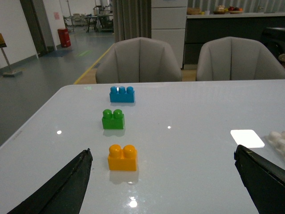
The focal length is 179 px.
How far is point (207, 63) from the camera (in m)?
0.98
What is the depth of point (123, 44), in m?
0.98
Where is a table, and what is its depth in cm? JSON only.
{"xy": [191, 112], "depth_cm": 63.8}
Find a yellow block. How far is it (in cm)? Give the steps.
Location: (122, 157)
Opposite edges: (108, 157), (137, 157)
Apparent size = 137 - 108 = 29 px
Real size ~ 6.5 cm
Distance = focal length * real size / apparent size = 179 * 6.5 / 29 = 40.1 cm
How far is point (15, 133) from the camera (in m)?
0.56
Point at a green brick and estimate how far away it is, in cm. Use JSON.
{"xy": [113, 120], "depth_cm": 53.4}
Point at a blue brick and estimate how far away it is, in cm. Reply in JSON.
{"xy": [122, 93], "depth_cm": 68.5}
